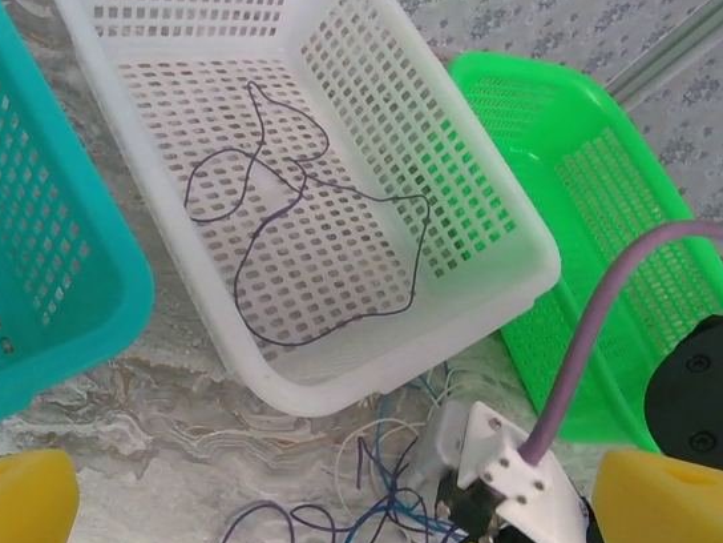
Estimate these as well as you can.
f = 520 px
Which way should the wrist camera pan, left or right, to bring the white basket at (170, 36) to the middle of the image?
left
Suppose someone pokes the teal basket at (23, 278) so it slides left in the picture; does it go toward the centre or away from the centre of the frame?
away from the centre
